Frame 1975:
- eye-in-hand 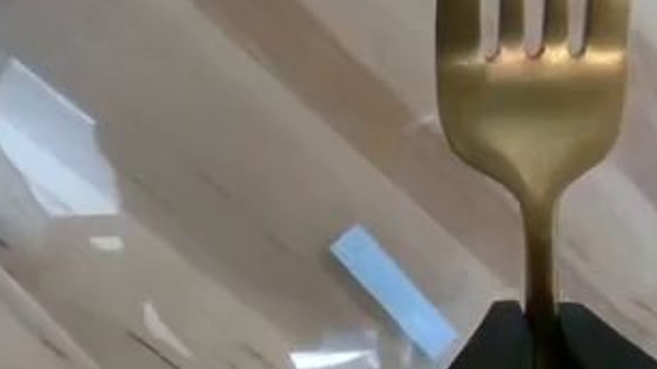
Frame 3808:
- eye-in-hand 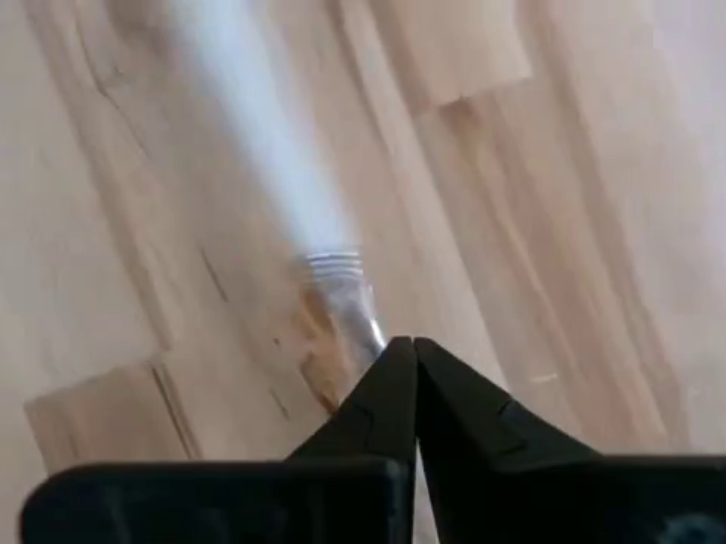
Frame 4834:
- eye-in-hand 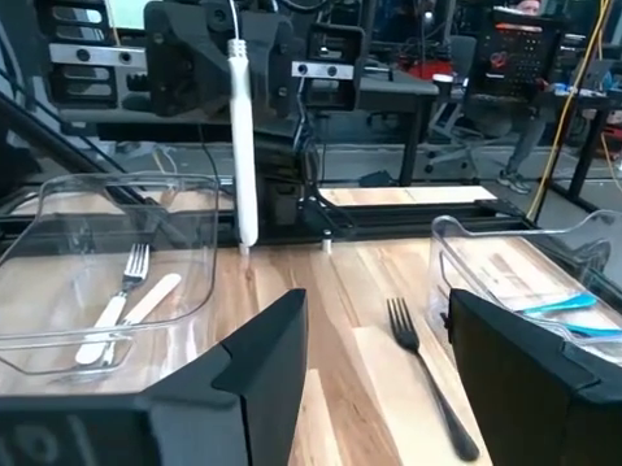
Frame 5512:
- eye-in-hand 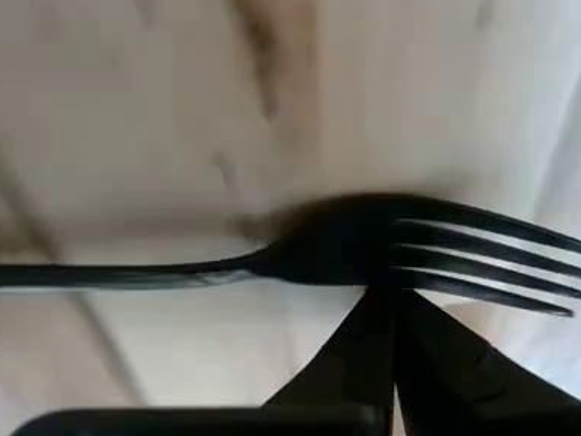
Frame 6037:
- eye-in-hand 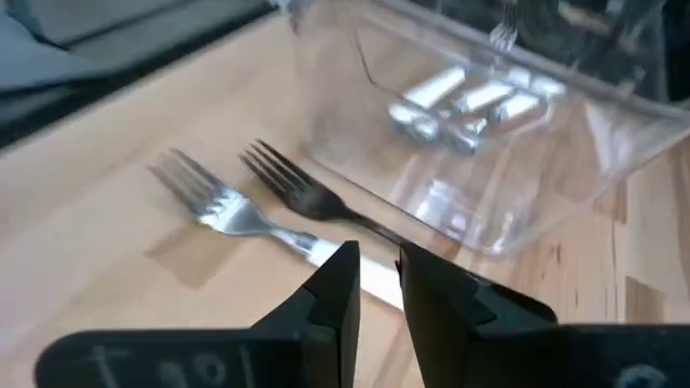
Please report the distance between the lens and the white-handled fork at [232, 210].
Approx. 0.176 m
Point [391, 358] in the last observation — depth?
Approx. 0.147 m
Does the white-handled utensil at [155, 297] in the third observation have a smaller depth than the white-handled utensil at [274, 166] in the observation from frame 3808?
No
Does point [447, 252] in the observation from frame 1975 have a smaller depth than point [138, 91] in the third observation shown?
Yes
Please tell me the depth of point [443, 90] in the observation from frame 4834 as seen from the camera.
Approx. 2.189 m
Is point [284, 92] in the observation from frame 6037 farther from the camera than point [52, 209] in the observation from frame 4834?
No
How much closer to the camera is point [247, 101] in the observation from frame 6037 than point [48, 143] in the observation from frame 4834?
0.227 m
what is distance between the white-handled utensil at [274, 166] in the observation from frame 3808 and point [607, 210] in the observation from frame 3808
Approx. 0.105 m
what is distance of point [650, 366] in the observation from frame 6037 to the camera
Approx. 0.036 m
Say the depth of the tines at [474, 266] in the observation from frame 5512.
Approx. 0.099 m
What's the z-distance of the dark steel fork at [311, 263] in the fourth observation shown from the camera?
Approx. 0.094 m
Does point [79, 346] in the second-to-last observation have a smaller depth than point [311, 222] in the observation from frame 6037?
Yes
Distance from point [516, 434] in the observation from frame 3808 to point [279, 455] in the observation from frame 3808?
Approx. 0.096 m
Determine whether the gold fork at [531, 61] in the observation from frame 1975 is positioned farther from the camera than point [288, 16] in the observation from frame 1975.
No
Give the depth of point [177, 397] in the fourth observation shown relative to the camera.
Approx. 0.126 m
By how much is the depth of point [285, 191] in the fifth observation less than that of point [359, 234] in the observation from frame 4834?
0.400 m
